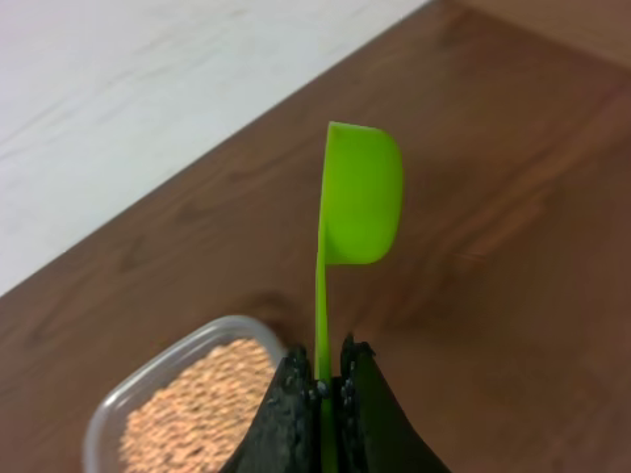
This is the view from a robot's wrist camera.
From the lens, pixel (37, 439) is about 0.42 m away.
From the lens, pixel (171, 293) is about 0.47 m away.
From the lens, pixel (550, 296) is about 0.33 m away.
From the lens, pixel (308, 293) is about 0.41 m away.
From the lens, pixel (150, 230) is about 0.54 m away.
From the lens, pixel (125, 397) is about 0.33 m away.
